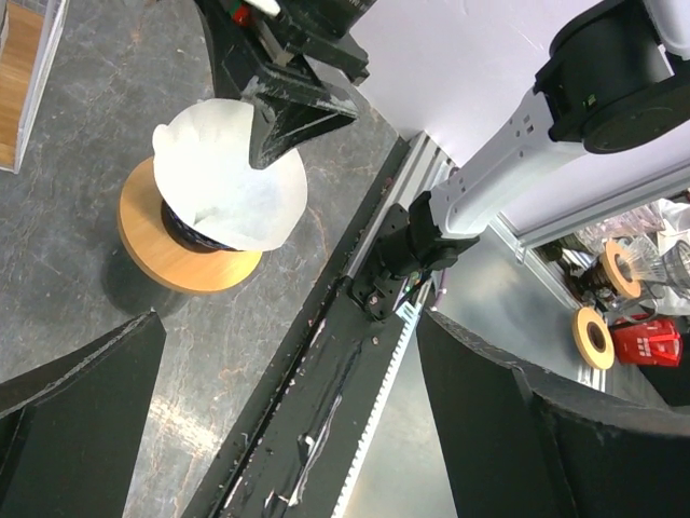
Q: In gripper-forward terms, how far away is the paper at (237,202) from the tips in cm? Format: JSON
A: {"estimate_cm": 15.1}
Q: From the wrist camera, does the paper at (237,202) show up left or right of the gripper? Format: JSON
A: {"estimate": "left"}
